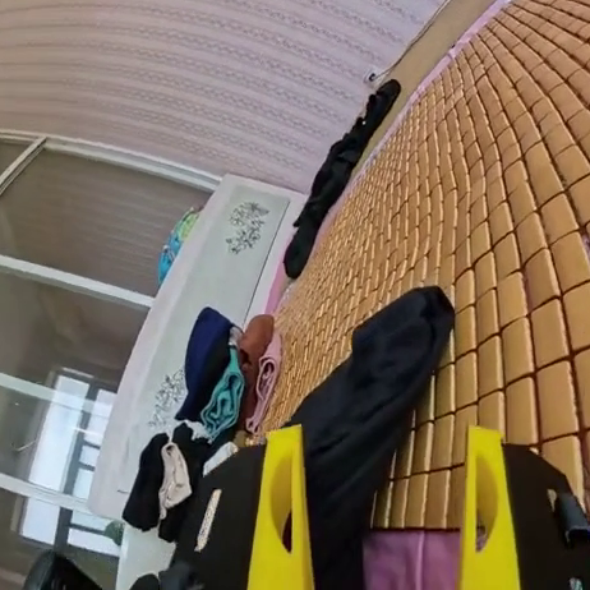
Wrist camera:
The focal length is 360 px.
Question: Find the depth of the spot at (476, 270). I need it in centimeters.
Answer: 29 centimeters

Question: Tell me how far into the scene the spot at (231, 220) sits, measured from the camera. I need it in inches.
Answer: 88 inches

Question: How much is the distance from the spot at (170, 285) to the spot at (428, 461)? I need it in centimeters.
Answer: 187 centimeters

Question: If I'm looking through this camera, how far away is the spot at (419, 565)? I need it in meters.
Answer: 0.19 meters

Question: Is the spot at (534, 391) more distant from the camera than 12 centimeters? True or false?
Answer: true

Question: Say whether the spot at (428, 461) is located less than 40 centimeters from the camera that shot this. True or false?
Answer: true

